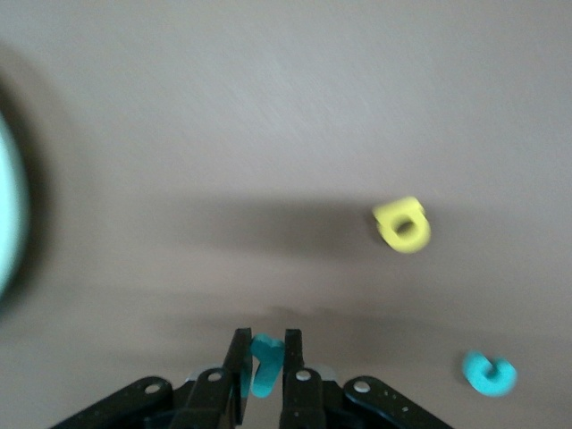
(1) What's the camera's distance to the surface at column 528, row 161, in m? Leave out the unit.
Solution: 0.181
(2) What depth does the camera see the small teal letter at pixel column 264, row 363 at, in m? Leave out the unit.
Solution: 0.149
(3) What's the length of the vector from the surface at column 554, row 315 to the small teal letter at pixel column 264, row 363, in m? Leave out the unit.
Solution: 0.167
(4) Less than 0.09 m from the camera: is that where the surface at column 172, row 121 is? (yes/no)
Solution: no
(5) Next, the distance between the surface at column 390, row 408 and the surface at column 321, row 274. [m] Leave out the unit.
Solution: 0.104
